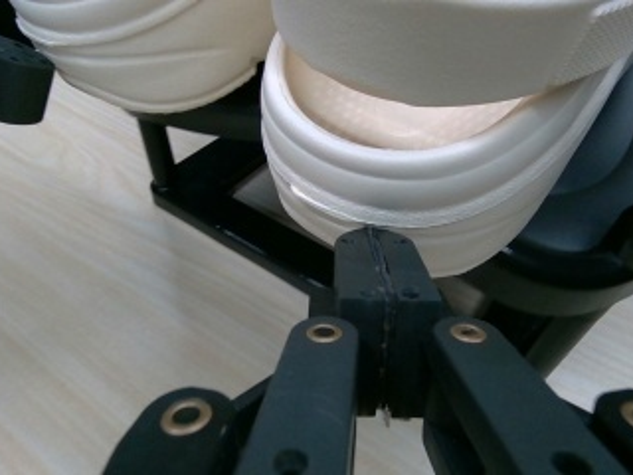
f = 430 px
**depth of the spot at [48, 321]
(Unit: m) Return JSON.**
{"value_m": 0.238}

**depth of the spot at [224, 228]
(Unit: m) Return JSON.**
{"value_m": 0.274}

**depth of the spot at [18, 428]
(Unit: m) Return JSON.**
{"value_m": 0.199}

